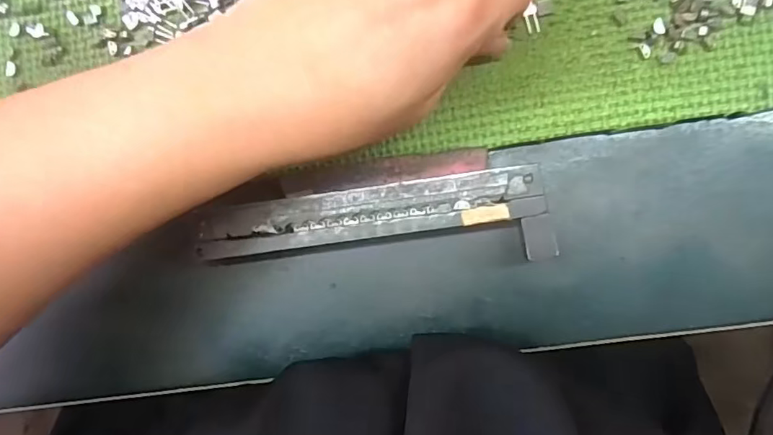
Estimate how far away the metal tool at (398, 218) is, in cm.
22.4
